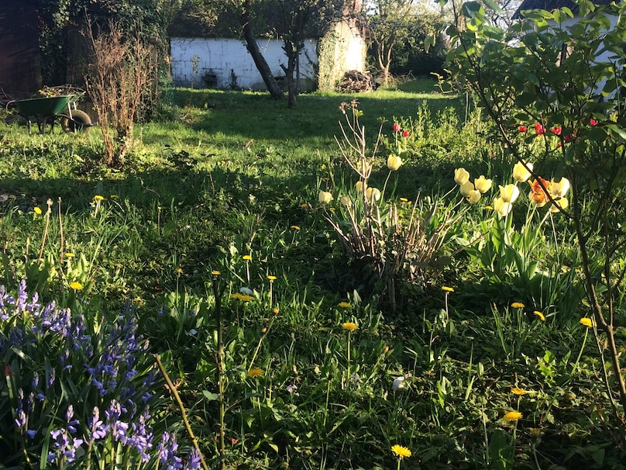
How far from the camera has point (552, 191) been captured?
2.68 metres

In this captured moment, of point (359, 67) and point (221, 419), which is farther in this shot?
point (359, 67)

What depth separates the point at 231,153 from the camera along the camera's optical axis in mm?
8950

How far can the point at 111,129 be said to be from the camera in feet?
28.1

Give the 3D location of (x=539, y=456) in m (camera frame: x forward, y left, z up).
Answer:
(2.46, -0.88, -0.85)

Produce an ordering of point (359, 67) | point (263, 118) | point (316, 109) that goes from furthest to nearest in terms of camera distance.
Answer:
1. point (359, 67)
2. point (316, 109)
3. point (263, 118)

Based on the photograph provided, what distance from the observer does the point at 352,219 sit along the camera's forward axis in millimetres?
3852

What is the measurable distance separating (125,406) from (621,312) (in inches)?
102

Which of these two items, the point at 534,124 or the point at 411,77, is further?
the point at 411,77

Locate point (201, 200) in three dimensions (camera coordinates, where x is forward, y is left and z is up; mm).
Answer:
(5534, 949, 290)

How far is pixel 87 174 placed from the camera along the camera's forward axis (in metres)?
6.67

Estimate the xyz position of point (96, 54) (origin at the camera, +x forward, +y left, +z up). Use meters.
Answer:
(10.29, 3.38, 2.81)

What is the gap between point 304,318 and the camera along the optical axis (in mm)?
3370

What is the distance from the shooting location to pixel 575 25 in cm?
188

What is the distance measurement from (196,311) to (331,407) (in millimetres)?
925

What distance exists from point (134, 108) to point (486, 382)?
6146 millimetres

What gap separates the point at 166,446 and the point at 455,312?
1.94m

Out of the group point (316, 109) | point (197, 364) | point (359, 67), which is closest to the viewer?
point (197, 364)

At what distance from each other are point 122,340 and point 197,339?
546mm

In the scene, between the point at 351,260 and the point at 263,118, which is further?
the point at 263,118

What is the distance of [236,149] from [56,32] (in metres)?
7.38

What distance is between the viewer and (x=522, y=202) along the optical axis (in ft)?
17.1

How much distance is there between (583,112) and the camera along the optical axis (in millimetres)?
1981
